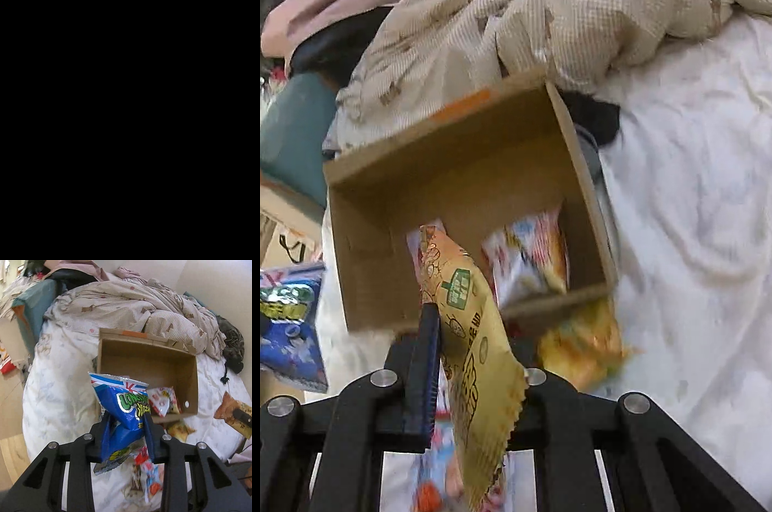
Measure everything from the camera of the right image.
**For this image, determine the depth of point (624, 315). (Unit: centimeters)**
31.0 cm.

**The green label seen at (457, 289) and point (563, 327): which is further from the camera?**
Point (563, 327).

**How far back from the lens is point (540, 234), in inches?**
12.7 in.

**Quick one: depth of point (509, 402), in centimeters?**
7.0 cm.

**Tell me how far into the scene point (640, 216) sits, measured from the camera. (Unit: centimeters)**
34.3 cm.

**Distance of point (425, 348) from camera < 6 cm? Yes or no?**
No.

